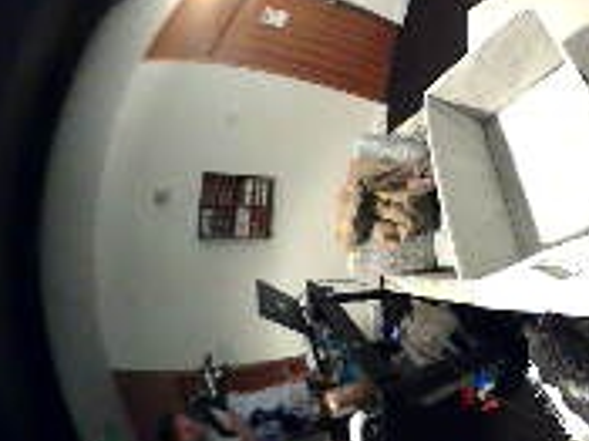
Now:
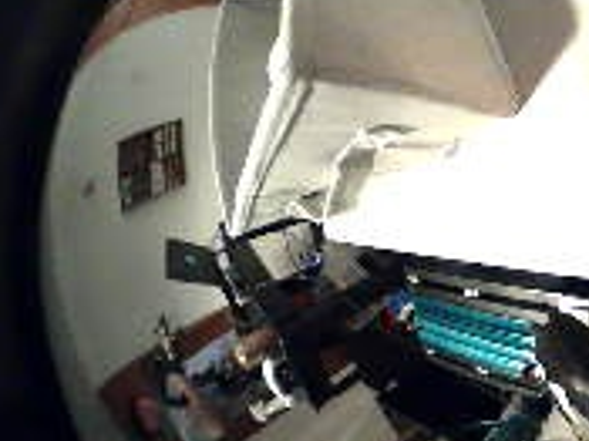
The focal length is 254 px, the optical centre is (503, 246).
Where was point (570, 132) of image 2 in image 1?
out of view
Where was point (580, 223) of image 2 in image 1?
out of view
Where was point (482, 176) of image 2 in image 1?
out of view
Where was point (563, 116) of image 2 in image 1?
out of view
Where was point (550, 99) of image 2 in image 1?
out of view
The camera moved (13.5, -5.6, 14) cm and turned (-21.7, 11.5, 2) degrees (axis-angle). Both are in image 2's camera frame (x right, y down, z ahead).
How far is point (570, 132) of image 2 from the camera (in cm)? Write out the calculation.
Match in image 1: out of view, so can't triangulate
Depth by eye ≈ 17.0 cm
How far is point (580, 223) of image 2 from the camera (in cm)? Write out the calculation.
Match in image 1: out of view, so can't triangulate
Depth by eye ≈ 18.9 cm
